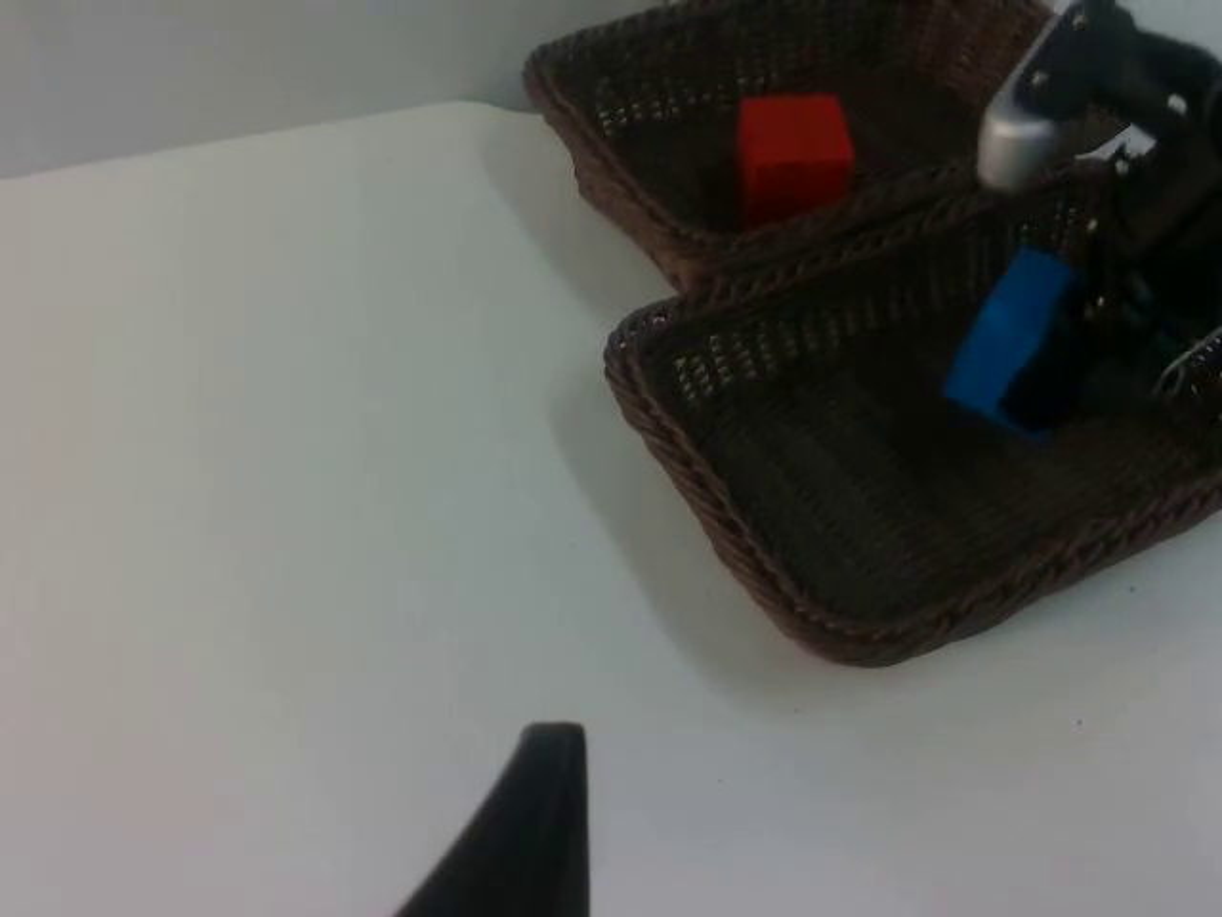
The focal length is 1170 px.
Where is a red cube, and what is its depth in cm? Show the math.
Location: (795, 144)
Endpoints: (739, 163), (853, 154)
Span in the image = √((853 - 739)² + (163 - 154)²) = 114 px
Physical span ≈ 5.5 cm
Depth = focal length × physical span / span in the image = 1170 × 5.5 / 114 = 56.4 cm
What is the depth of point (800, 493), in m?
0.51
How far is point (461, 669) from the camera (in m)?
0.47
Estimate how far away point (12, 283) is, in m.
0.60
